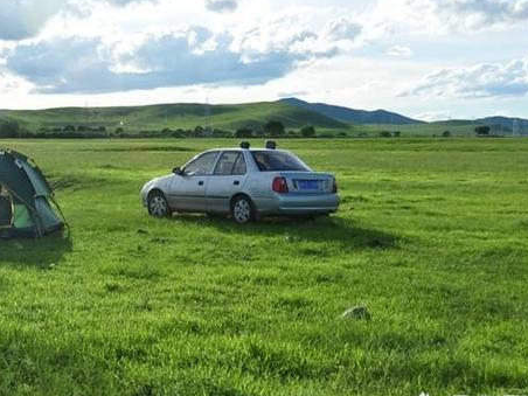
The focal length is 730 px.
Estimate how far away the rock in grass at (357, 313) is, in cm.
800.8
